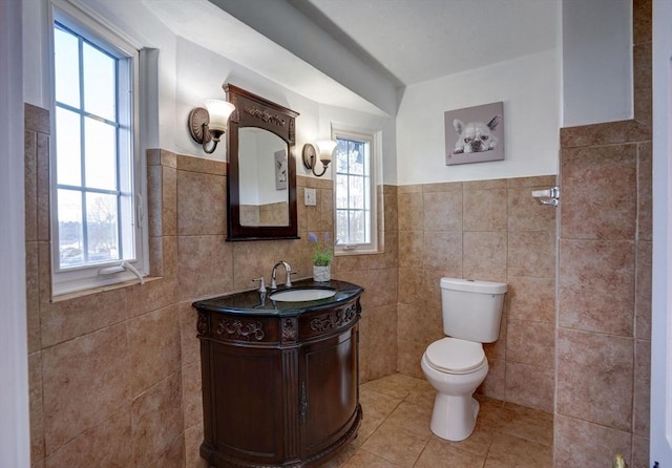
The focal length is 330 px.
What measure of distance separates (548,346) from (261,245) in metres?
2.03

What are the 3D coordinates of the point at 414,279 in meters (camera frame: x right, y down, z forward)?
(0.65, 0.38, 2.72)

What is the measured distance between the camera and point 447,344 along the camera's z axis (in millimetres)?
2205

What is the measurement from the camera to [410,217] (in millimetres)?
2734

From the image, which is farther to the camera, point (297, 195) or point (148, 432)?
point (297, 195)

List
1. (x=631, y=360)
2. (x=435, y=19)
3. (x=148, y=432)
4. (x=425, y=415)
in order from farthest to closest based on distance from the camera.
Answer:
(x=425, y=415) → (x=435, y=19) → (x=148, y=432) → (x=631, y=360)

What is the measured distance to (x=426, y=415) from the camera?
2209mm

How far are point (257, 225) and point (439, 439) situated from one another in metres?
1.70

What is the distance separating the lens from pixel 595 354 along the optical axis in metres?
1.18

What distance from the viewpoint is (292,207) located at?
2152 mm

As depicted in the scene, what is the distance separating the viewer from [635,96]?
111cm

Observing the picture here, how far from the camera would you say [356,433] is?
1.89 m

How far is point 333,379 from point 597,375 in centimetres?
112

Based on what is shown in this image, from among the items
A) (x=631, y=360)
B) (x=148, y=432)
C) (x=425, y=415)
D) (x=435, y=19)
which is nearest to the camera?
(x=631, y=360)

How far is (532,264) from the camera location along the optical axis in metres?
2.24

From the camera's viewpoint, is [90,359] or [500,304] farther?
[500,304]

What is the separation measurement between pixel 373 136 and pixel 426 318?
1561mm

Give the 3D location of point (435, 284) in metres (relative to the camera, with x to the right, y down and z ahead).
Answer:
(0.80, 0.41, 2.62)

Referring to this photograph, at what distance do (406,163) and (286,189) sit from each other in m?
1.16

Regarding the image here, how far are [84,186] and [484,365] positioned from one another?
7.32 ft

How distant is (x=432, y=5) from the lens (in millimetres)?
1708

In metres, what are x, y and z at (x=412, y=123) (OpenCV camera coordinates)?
(0.63, -0.92, 2.70)

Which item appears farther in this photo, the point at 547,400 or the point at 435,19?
the point at 547,400
